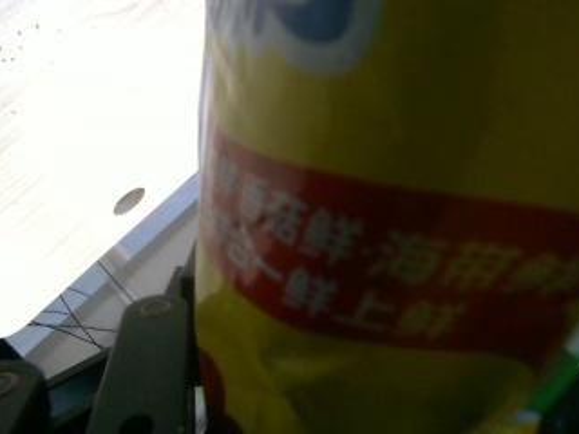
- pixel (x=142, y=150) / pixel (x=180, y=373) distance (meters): 0.40
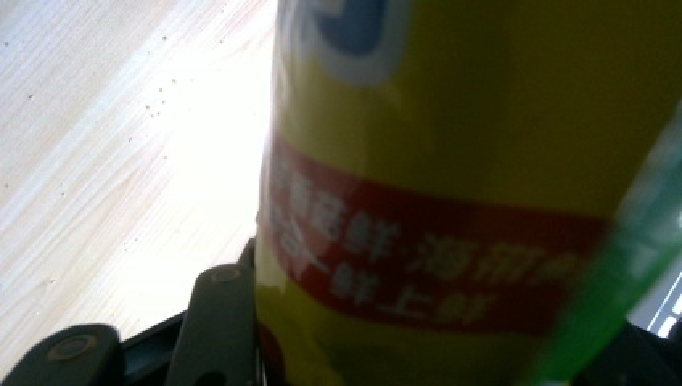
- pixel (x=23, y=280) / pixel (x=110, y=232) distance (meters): 0.06
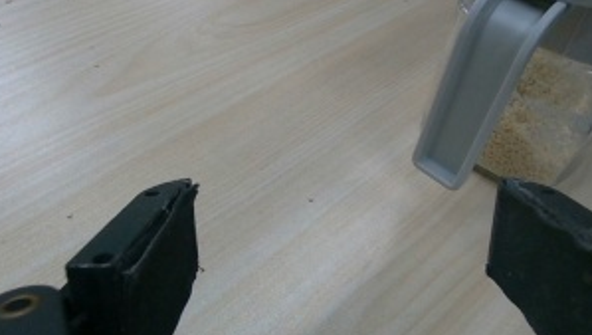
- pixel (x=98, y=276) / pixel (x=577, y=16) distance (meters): 0.15
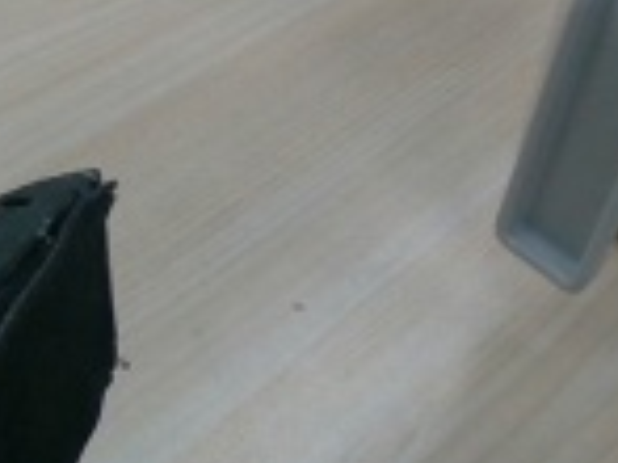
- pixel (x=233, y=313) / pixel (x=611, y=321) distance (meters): 0.09
